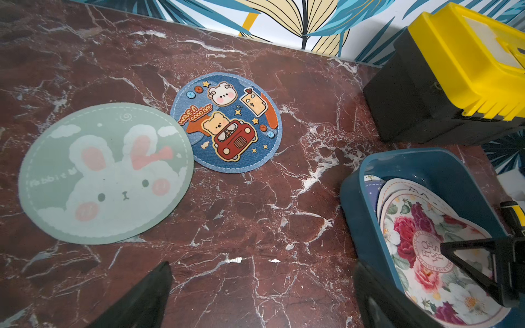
Q1. distance gripper fingertips→the rose-patterned round coaster at (416, 226) in inches? No need to be exact. Write numbers in words.
A1. Thirteen inches.

Q2. In the camera's picture, would you move the gripper up or down to point at the blue coaster at (227, 114)?
A2. Up.

Q3. Along the tool's pointing axis, how far past the tip is the blue coaster at (227, 114) in inches? No need to be exact. Write numbers in words.
A3. Ten inches.

Q4. How far sideways must you move the gripper to be aligned with the blue coaster at (227, 114) in inches? No need to be exact. Write numbers in words.
A4. Left two inches.

Q5. do i go right to grab the pale green rabbit coaster at (106, 171)?
A5. No.

Q6. how far do I still have to push forward to be even with the pale green rabbit coaster at (106, 171)
In inches, please. No need to be exact. Write numbers in words.
A6. Five inches.

